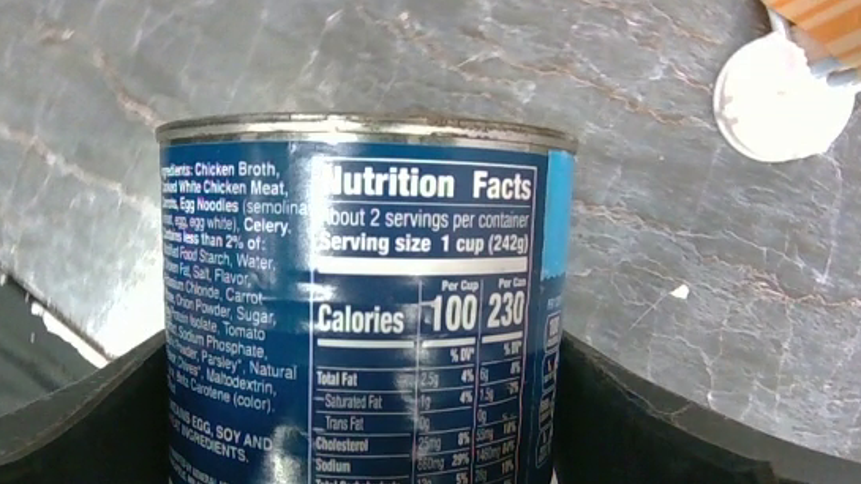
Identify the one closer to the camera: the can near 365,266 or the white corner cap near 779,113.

the can

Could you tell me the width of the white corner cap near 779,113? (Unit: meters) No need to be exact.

about 0.04 meters

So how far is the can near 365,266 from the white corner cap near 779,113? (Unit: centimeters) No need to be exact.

about 14 centimeters

